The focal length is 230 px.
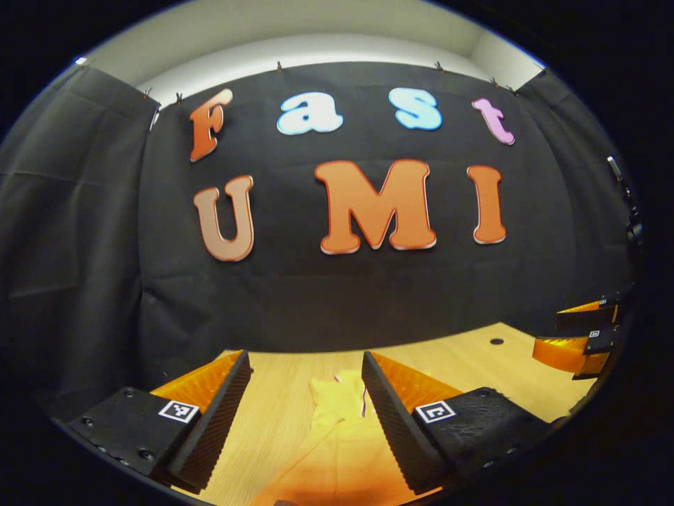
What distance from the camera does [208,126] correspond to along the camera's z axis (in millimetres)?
727

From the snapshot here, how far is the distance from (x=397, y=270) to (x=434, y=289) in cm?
15.9

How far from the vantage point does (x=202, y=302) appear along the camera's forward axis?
0.738 m

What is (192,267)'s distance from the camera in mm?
737

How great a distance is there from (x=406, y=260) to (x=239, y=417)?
2.267 ft

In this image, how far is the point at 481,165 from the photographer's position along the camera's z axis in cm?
67.0

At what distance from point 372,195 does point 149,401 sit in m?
0.729

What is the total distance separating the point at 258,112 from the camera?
71.4cm

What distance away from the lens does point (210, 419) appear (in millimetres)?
57

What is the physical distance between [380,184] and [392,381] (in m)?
0.684

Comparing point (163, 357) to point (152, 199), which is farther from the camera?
point (152, 199)

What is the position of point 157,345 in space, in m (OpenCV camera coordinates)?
(-0.716, 0.434, 0.624)

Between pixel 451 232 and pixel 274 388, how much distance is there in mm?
770

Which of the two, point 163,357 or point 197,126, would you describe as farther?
point 197,126

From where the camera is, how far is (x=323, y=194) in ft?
2.306

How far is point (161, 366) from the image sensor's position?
598mm

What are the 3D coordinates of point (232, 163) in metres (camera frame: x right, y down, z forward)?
(-0.386, -0.393, 0.724)

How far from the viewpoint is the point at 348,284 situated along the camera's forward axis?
72.6 centimetres

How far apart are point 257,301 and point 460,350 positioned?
0.737 m

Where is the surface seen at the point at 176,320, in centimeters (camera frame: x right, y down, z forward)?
(-64.3, 31.3, 70.5)
